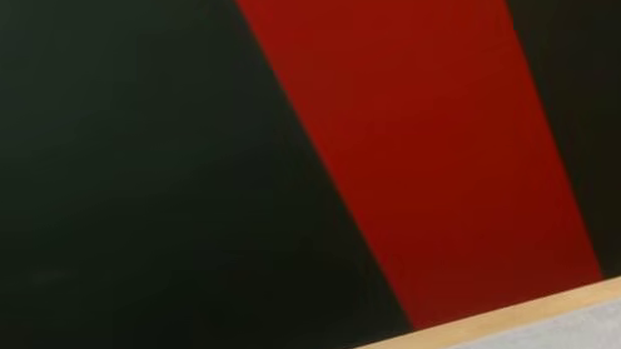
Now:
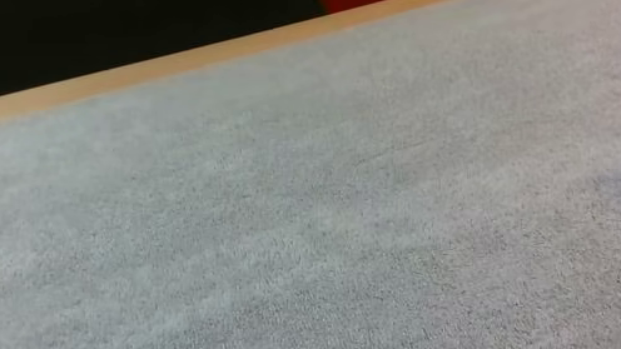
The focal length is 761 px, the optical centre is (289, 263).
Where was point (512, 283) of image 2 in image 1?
out of view
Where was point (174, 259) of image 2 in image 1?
out of view
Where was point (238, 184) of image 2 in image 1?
out of view
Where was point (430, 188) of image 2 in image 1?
out of view
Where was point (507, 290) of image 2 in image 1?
out of view
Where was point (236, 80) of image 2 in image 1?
out of view
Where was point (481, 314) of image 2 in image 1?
out of view
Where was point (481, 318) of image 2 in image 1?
out of view
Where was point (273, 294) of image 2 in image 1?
out of view
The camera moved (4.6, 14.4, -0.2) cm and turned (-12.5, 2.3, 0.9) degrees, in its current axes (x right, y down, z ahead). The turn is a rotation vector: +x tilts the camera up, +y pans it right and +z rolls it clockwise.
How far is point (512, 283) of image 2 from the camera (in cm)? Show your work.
Match in image 1: out of view, so can't triangulate
Depth ≈ 44.0 cm
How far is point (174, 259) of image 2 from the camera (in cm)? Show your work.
Match in image 1: out of view, so can't triangulate
Depth ≈ 48.7 cm
